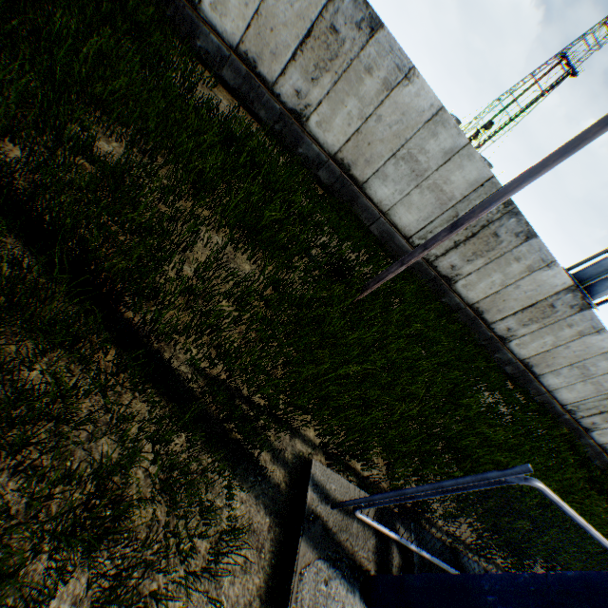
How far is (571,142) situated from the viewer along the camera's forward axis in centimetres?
444

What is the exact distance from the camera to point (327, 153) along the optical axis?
9.13m

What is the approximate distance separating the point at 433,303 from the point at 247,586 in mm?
9772

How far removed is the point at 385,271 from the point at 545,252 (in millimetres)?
6937

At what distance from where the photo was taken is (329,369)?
4660 millimetres

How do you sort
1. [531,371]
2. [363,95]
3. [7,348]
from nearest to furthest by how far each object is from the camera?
[7,348], [363,95], [531,371]

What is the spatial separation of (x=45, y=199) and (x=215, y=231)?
228 centimetres

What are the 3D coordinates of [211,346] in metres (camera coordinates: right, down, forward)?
(-1.10, 0.50, 3.61)

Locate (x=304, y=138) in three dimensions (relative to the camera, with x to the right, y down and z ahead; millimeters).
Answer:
(14, -4887, 8961)

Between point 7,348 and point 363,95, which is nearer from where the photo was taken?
point 7,348

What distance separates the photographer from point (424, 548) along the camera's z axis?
4316 millimetres

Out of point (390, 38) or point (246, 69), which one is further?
point (246, 69)

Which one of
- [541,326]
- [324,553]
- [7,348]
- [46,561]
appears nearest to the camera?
[46,561]

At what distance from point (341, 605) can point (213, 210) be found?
537cm

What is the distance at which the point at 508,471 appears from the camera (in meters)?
2.48

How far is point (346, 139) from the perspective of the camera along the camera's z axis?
880cm

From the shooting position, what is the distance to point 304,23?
7449mm

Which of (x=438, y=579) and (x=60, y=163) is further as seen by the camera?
(x=60, y=163)

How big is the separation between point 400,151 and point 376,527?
8908 millimetres

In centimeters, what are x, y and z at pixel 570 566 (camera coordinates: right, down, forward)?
(649, 640, 740)

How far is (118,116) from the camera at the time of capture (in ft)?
15.8

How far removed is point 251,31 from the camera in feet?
25.4

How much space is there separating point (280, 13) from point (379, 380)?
8914 millimetres
